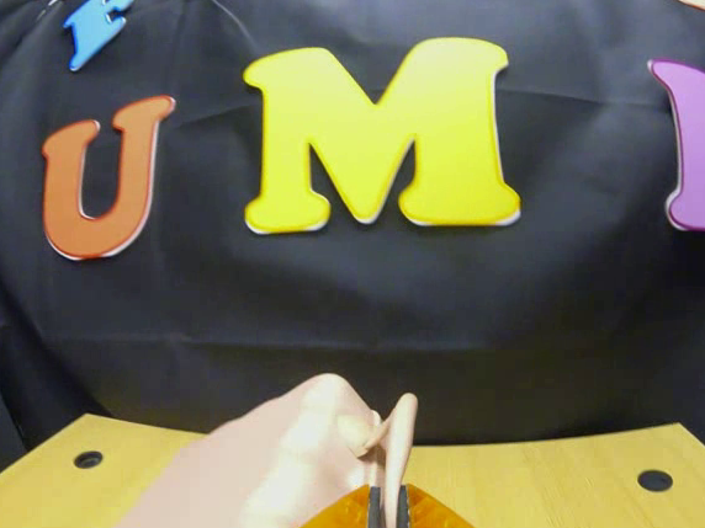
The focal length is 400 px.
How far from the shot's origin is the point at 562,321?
41.9cm

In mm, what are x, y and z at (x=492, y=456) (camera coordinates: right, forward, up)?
(181, 427, -282)

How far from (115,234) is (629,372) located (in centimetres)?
77.7

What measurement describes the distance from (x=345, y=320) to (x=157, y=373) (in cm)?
32.1

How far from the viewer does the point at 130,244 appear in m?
0.52

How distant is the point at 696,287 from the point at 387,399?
1.506ft

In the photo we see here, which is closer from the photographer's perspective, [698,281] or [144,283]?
[698,281]

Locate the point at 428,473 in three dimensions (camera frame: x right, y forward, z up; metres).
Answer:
(0.090, 0.412, -0.293)

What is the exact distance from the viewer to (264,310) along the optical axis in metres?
0.48

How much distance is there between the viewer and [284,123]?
0.47 meters

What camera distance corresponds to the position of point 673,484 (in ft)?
0.91

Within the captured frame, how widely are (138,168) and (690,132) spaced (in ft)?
2.58

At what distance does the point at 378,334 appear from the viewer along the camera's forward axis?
461 millimetres

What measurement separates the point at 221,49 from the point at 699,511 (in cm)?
94.8

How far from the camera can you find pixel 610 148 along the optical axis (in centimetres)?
38.6

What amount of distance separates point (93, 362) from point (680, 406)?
3.127ft

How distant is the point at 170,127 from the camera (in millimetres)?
509

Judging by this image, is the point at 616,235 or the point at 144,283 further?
the point at 144,283

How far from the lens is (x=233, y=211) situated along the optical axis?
48.4 cm

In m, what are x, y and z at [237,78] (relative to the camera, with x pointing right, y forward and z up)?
(-0.169, 0.486, 0.307)

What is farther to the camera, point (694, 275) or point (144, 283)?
point (144, 283)
